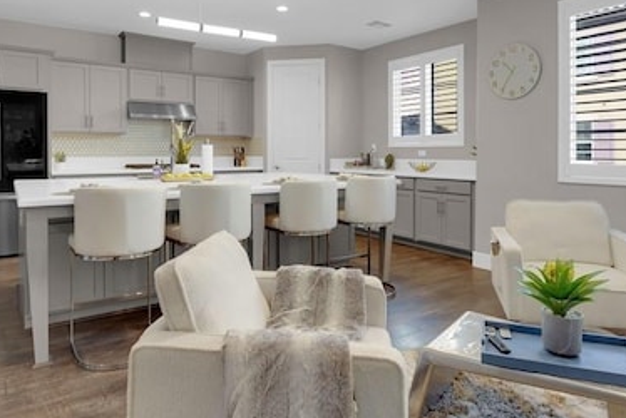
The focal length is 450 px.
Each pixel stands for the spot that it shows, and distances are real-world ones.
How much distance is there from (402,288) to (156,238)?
7.13ft

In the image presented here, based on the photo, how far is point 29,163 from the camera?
4.96 meters

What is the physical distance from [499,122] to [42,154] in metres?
4.93

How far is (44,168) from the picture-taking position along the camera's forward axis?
5.04 metres

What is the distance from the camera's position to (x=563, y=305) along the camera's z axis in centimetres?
175

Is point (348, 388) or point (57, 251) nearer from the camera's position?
point (348, 388)

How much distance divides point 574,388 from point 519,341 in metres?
0.27

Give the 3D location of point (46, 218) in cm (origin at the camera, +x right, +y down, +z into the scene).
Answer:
(-147, 4, 246)

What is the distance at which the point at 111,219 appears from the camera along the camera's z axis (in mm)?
2453

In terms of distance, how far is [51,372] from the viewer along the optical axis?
246 cm

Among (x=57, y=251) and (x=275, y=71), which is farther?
(x=275, y=71)

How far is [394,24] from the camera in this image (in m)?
5.38

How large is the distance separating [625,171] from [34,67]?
595cm

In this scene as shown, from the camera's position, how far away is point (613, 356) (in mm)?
1764

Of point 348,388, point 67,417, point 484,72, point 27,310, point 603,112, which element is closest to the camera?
point 348,388

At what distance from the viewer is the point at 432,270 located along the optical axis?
454 cm

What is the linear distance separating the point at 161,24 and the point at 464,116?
3.76 m

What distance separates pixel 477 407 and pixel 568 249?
1402 millimetres

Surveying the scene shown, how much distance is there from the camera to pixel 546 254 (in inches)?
119

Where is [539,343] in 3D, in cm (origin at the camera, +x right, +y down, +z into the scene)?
(89, 51, 186)

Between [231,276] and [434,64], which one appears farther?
[434,64]

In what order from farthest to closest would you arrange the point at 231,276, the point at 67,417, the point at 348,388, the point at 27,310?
the point at 27,310 > the point at 67,417 > the point at 231,276 > the point at 348,388

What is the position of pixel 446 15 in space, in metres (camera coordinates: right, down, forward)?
(1.55, -2.28, 5.07)
